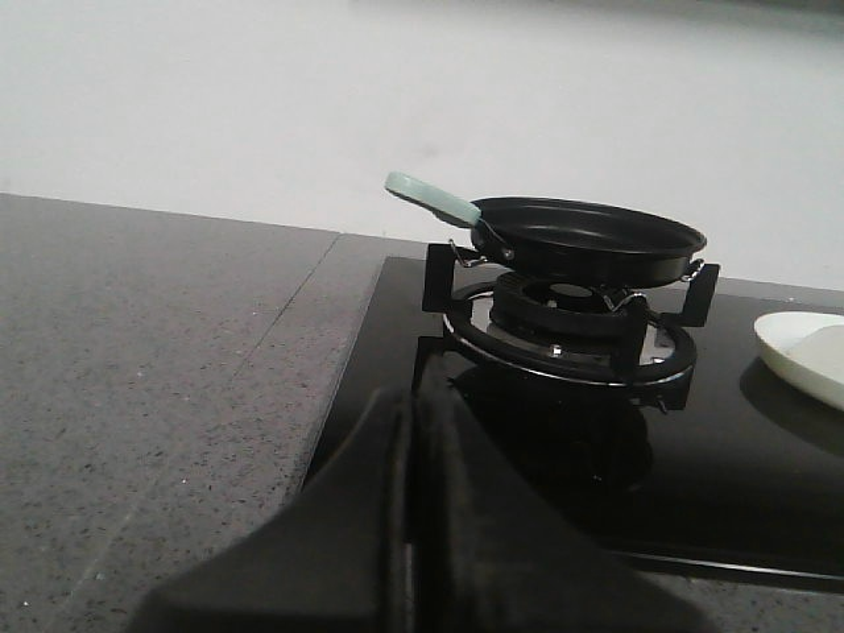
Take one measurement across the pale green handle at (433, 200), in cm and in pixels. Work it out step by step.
Actual size ≈ 5.9 cm
Opposite edges: (387, 179), (478, 221)
Size in pixels = sqrt((478 - 387)^2 + (221 - 179)^2) = 100 px
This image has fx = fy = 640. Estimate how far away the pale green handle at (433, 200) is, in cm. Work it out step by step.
Distance = focal length * actual size / size in pixels = 640 * 5.9 / 100 = 37.8 cm
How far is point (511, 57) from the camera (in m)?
0.671
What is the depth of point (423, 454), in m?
0.111
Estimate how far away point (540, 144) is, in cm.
70.0
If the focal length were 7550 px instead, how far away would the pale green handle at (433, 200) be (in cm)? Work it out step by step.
Distance = focal length * actual size / size in pixels = 7550 * 5.9 / 100 = 445.4 cm
